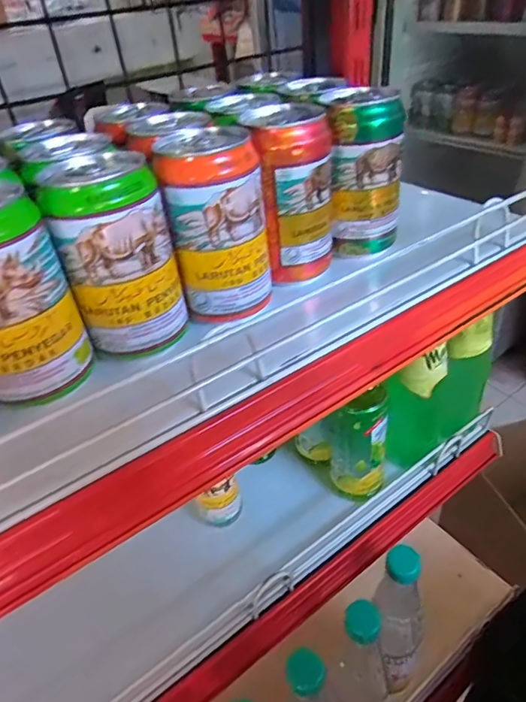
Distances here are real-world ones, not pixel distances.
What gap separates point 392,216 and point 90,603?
44.3 centimetres

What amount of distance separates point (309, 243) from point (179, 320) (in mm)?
111

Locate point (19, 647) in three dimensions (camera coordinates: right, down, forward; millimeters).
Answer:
(-212, 258, 422)

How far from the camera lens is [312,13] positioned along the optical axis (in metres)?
0.477

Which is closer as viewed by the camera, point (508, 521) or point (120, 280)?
point (120, 280)

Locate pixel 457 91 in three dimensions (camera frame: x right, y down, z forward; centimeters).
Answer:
(52.4, -69.7, 130.4)

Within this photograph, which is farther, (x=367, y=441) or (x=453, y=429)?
(x=453, y=429)

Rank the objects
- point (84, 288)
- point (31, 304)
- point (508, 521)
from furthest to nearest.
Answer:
point (508, 521) → point (84, 288) → point (31, 304)

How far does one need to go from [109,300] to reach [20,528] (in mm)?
142

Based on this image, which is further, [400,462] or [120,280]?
[400,462]

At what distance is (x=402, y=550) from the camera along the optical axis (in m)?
0.447

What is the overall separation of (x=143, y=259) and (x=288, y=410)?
132 millimetres

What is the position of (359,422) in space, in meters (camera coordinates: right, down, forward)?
(0.085, 0.063, 0.429)

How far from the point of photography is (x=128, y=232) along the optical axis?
0.855 ft

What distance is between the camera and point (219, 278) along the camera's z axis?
307 mm

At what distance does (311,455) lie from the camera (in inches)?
20.83

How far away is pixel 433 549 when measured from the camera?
691mm

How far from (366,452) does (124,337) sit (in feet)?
0.873

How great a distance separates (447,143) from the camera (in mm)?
1260

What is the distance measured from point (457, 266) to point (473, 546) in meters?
0.649

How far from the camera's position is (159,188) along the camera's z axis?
28.1 centimetres

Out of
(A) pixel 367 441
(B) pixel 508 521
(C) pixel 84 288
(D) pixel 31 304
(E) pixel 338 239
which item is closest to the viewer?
(D) pixel 31 304

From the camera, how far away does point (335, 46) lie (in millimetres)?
484
